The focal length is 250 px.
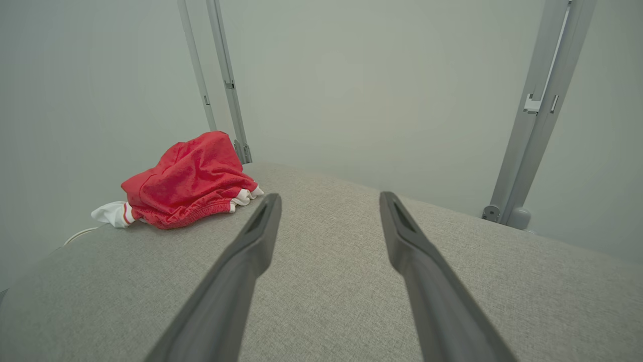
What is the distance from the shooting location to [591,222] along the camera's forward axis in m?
0.50

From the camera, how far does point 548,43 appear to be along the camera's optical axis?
43.6 centimetres

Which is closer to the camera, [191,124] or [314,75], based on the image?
[314,75]

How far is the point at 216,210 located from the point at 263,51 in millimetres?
685

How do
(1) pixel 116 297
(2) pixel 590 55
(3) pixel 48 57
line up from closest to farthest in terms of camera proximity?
1. (1) pixel 116 297
2. (2) pixel 590 55
3. (3) pixel 48 57

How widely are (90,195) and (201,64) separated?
0.58 m

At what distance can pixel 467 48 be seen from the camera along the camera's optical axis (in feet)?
1.68

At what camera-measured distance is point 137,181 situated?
0.35m

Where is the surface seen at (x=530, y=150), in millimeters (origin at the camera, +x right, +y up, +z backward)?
(445, 63, -521)

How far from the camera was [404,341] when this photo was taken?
0.21 metres

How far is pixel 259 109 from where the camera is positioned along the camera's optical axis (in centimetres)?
98.7

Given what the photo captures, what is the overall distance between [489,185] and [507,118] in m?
0.16

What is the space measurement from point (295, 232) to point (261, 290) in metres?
0.10

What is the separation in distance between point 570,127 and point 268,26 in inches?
33.17

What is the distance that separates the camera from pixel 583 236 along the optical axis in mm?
518

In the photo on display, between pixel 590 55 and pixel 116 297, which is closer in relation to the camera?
pixel 116 297

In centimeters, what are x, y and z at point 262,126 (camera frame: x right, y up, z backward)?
(-24.3, 22.1, -102.0)

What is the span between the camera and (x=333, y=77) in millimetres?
731

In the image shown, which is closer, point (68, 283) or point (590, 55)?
point (68, 283)

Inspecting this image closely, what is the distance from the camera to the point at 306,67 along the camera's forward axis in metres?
0.77

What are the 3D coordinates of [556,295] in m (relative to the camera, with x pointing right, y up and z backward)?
(0.233, -0.114, -0.237)

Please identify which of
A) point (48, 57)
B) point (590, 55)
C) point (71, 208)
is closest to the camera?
point (590, 55)

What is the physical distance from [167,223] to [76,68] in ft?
2.20
